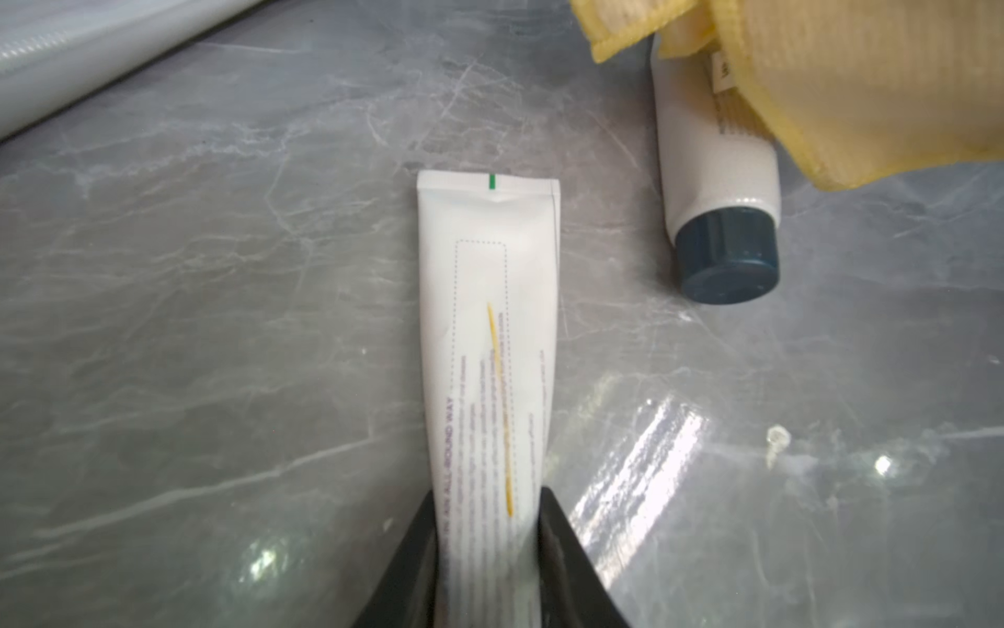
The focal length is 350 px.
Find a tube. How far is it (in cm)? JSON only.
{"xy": [489, 219], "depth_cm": 11.9}
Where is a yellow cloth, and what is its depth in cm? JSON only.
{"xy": [873, 81], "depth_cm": 9.2}
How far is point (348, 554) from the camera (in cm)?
9.4
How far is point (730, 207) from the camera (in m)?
0.110
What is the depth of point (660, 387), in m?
0.118
